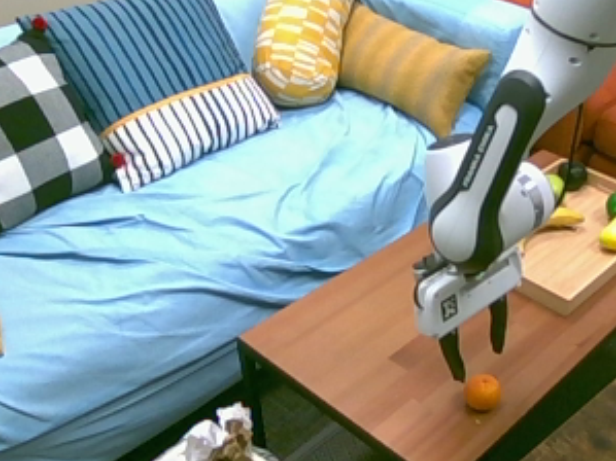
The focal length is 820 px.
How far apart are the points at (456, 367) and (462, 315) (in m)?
0.086
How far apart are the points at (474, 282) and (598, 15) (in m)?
0.440
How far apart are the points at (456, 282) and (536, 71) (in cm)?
34.8
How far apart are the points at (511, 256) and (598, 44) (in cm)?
41.2
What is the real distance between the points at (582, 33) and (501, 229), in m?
0.241
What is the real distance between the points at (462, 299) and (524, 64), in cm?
37.3
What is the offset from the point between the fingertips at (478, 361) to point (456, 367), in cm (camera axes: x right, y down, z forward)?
-3.6, 0.3, -4.0
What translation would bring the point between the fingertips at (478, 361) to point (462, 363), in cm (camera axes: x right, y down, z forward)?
-2.8, -0.4, -4.7
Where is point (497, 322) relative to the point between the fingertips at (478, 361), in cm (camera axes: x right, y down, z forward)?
2.7, -5.8, -0.1
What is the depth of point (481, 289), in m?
1.148
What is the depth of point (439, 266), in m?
1.097
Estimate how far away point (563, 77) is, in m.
0.854
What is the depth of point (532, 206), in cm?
99.7
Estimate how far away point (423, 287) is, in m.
1.083
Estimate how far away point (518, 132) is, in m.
0.873
